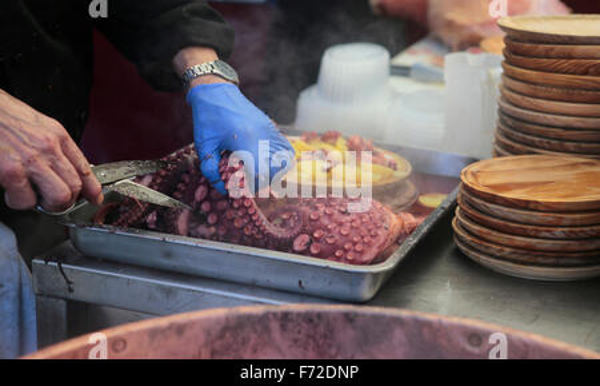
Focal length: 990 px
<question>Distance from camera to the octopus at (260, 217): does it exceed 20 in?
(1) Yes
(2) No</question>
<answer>(1)</answer>
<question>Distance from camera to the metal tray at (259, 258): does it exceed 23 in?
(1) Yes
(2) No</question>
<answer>(1)</answer>
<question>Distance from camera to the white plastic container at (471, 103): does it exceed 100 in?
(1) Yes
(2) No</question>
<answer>(2)</answer>
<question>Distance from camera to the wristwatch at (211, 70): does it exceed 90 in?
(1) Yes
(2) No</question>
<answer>(2)</answer>
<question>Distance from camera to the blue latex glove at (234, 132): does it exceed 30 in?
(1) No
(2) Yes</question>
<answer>(2)</answer>
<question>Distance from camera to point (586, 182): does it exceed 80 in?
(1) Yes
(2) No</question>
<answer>(2)</answer>
